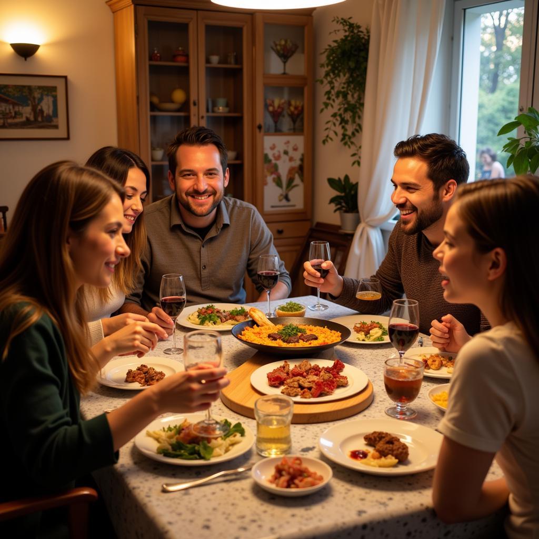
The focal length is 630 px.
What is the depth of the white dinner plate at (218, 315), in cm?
233.6
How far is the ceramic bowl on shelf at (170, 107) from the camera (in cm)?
454.7
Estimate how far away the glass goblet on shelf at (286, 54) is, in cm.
474.2
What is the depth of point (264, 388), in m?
1.65
